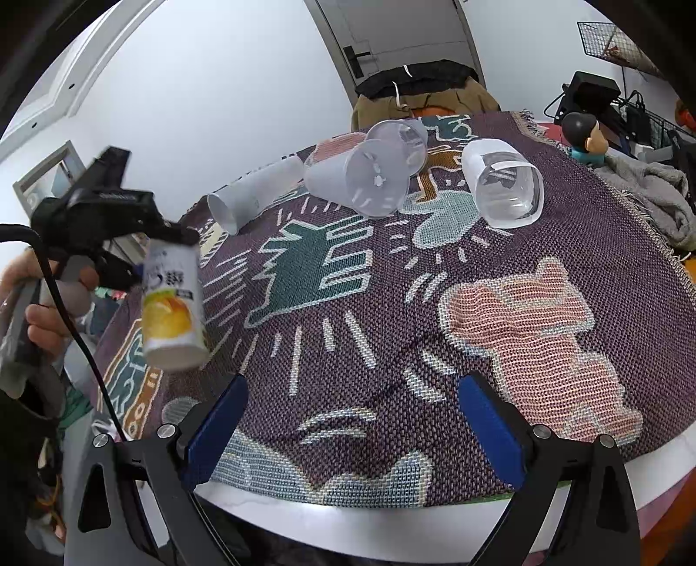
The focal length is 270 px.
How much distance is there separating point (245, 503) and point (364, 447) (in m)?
0.099

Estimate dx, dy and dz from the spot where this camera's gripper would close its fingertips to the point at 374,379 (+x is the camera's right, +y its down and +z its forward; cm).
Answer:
(1.3, 1.3, 3.4)

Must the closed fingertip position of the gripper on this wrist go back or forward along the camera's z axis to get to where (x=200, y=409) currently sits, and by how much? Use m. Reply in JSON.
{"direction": "back", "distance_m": 0.050}

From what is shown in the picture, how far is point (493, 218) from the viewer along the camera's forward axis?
0.214m

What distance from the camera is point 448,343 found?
15.3 cm

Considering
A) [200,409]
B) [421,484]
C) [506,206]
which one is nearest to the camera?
[200,409]

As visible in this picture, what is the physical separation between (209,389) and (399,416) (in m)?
0.170

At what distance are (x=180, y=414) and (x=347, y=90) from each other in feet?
5.904

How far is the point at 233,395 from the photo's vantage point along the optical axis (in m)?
0.094

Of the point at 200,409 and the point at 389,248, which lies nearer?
the point at 200,409

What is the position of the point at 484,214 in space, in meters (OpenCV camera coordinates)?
(0.120, -0.077, 0.214)

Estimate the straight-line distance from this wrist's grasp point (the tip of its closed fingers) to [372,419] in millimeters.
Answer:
40

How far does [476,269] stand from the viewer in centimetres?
19.1

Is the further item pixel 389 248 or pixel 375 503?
pixel 389 248

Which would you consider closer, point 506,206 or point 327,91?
point 506,206

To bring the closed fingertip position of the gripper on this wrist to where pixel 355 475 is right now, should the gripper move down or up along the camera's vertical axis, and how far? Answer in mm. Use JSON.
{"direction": "down", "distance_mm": 60}

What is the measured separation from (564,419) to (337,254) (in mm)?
239

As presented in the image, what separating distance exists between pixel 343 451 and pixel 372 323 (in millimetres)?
94

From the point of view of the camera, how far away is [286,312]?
0.779 ft

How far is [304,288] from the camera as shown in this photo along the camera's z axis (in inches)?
9.92

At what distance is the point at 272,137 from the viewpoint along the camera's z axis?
1.561 meters

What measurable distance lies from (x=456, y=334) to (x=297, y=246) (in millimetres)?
217

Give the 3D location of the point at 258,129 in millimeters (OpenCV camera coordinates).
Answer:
(-653, -1181, 1511)

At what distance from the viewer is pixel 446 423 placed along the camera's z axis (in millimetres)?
128

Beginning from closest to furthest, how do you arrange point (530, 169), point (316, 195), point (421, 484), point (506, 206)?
point (421, 484) < point (530, 169) < point (506, 206) < point (316, 195)

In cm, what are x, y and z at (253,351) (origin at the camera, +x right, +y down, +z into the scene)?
(-8.5, 4.5, 21.9)

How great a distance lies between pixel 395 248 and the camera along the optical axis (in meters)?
0.244
